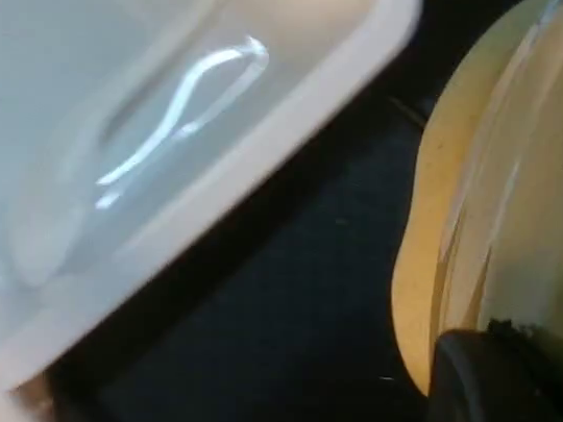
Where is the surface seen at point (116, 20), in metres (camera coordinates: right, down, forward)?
(-0.071, -0.083, 0.400)

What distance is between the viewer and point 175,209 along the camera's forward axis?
31.1cm

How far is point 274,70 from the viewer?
387 mm

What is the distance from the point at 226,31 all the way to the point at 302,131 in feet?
0.322

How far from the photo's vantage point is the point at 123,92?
0.394 meters

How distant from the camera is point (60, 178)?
1.266 ft

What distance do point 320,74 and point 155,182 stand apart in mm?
92

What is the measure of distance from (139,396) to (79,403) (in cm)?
2.4

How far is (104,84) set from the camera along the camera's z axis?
39.5cm

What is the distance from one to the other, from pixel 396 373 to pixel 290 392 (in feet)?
0.148

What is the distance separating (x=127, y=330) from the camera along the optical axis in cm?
38.9

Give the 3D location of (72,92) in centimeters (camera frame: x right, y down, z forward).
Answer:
(-8.9, -5.1, 39.3)

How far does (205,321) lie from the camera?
1.295 feet

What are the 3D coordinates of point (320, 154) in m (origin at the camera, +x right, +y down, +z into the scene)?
(0.017, -0.024, 0.412)

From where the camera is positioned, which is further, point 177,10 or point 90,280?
point 177,10

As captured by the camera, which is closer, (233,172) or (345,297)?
(233,172)

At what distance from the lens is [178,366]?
1.282ft

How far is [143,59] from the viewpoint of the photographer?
398 millimetres

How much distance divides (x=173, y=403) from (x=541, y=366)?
0.970 feet

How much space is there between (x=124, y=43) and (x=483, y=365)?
0.316m

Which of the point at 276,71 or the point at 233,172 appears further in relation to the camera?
the point at 276,71
